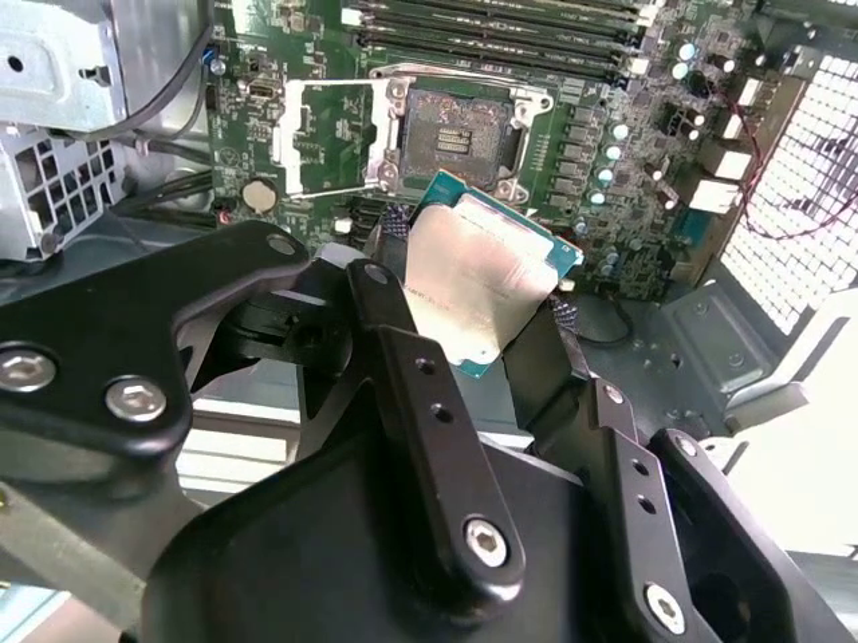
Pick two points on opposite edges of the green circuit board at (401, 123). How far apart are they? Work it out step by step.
Actual size: about 28.3 cm
Endpoints: (207, 106), (696, 151)
Apparent size = sqrt((696 - 207)^2 + (151 - 106)^2) = 491 px
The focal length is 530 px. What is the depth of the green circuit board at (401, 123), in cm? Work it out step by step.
Distance = focal length * actual size / apparent size = 530 * 28.3 / 491 = 30.5 cm
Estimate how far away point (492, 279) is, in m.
0.145
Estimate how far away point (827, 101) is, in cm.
24.2
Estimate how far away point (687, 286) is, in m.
0.339
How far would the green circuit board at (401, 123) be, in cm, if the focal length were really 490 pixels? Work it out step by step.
Distance = focal length * actual size / apparent size = 490 * 28.3 / 491 = 28.2 cm
